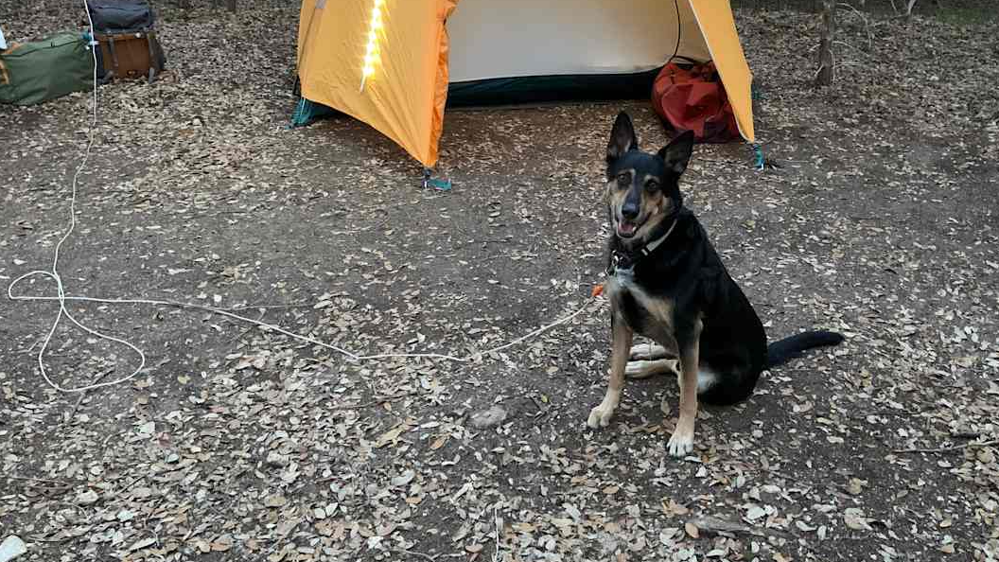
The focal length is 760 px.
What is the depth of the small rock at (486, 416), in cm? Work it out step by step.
Edges: (471, 426), (506, 410)
True span ~ 18.0 cm
Span in pixels = sqrt((506 - 471)**2 + (426 - 410)**2) = 38 px
Depth = focal length * true span / span in pixels = 760 * 18.0 / 38 = 360.0 cm
